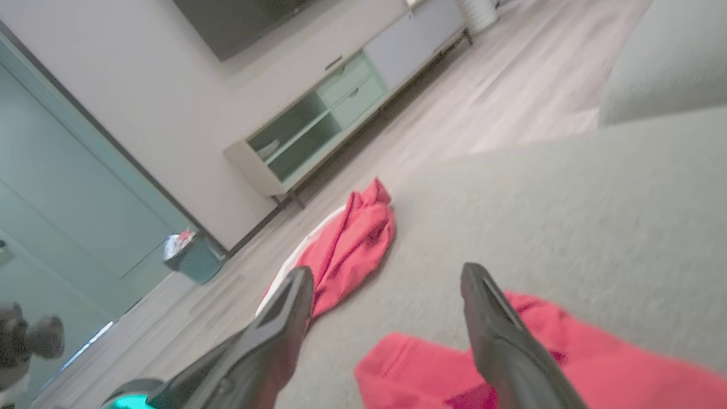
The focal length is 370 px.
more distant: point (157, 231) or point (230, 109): Point (157, 231)
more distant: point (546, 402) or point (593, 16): Point (593, 16)
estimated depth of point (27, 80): 8.0 feet
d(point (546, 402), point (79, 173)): 10.8 feet
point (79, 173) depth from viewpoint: 8.7 feet
